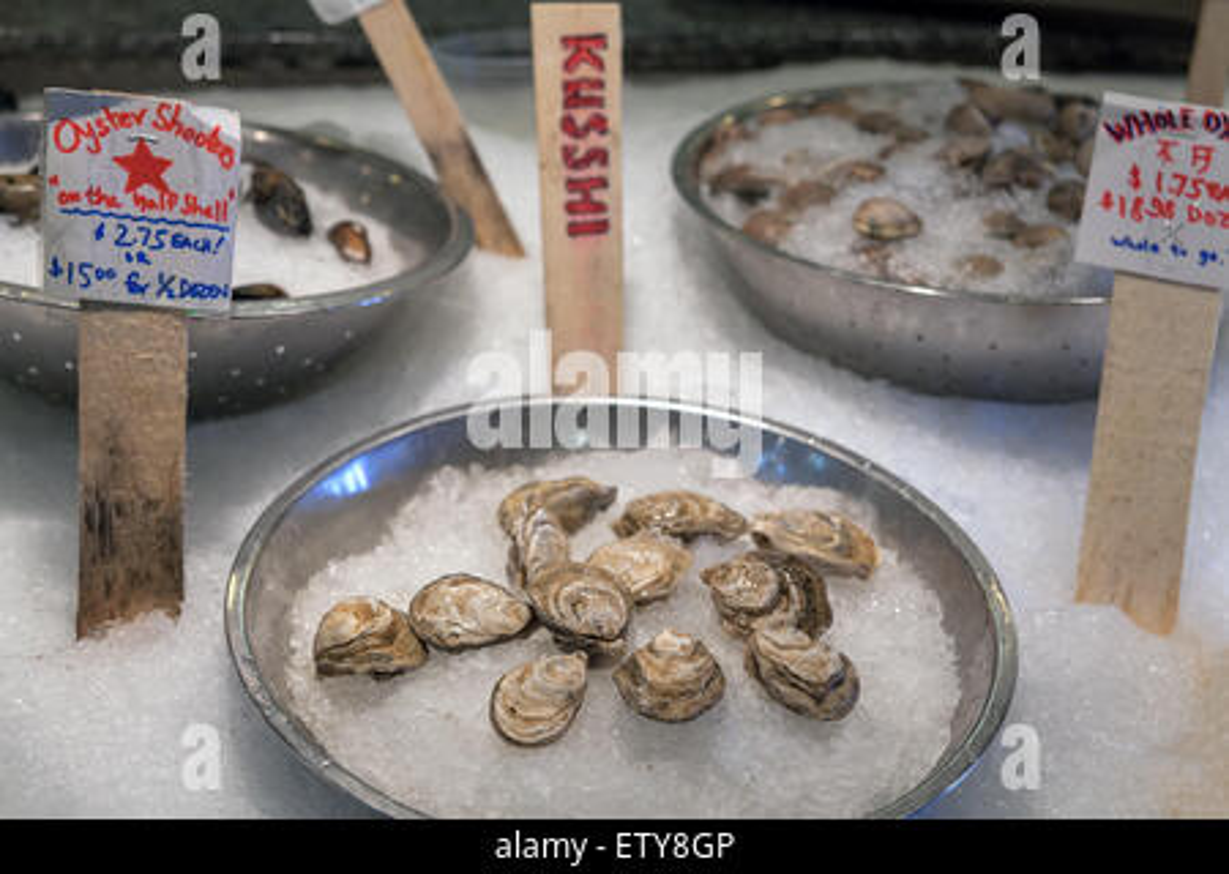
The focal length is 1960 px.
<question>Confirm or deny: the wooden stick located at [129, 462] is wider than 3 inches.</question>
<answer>no</answer>
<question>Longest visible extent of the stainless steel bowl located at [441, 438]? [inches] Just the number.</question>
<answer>16.7</answer>
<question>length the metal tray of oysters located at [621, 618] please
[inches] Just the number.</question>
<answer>16.7</answer>
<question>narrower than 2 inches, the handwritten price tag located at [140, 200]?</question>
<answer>no</answer>
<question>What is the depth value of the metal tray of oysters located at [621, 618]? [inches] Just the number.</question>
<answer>40.6</answer>
